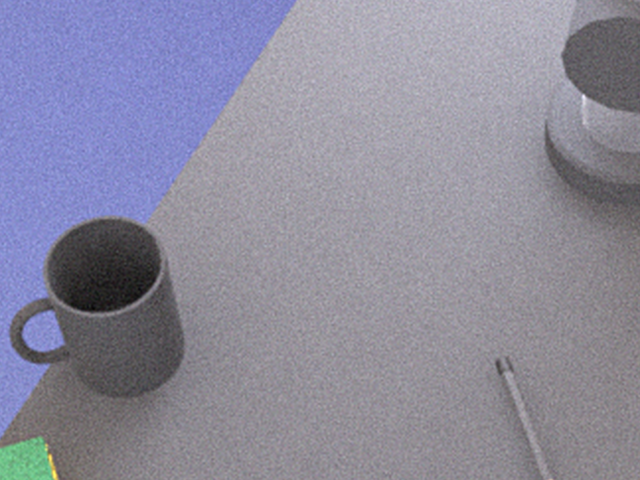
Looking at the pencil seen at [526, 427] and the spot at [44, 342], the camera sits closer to the pencil seen at [526, 427].
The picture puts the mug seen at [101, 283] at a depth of 131 centimetres.
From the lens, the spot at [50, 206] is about 231 centimetres away.
